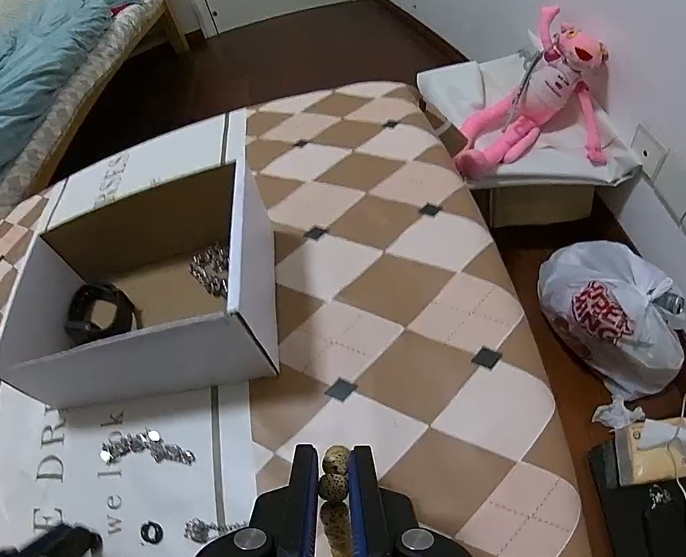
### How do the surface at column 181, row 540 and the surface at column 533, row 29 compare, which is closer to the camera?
surface at column 181, row 540

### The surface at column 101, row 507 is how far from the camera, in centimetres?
19.4

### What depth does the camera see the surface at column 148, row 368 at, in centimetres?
20.6

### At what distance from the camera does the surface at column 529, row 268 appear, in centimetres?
76.7

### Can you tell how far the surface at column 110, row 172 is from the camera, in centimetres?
41.7

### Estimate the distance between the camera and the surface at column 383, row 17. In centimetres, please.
179.3

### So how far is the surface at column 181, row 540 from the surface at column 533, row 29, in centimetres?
108.9

